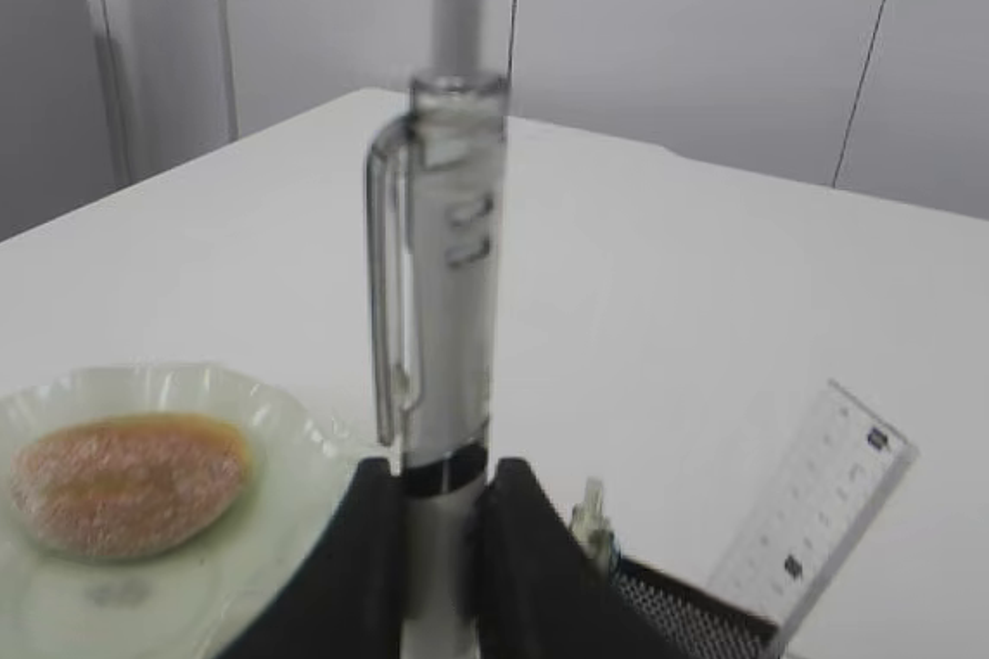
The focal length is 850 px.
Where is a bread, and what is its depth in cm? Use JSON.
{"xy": [130, 483], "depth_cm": 41.8}
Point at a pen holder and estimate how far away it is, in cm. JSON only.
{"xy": [701, 627], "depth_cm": 29.3}
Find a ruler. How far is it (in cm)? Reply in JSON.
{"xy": [816, 511], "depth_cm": 24.9}
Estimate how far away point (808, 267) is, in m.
0.721
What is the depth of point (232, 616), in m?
0.397
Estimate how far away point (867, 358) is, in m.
0.603
